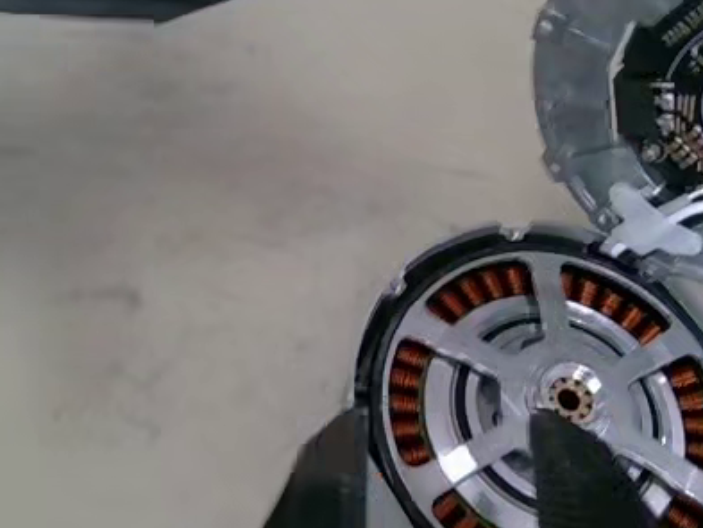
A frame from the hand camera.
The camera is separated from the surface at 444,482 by 13.2 centimeters.
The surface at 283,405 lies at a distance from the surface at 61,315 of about 5.7 centimeters.
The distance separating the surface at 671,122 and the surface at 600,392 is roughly 5.7 centimeters.
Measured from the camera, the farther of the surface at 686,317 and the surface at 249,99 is the surface at 249,99.
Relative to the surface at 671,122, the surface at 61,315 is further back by 2.6 centimeters.
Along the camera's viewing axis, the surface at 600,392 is 14.5 centimeters out.
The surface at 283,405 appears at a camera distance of 16.3 centimeters.
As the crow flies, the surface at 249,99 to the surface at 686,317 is 13.8 centimeters.
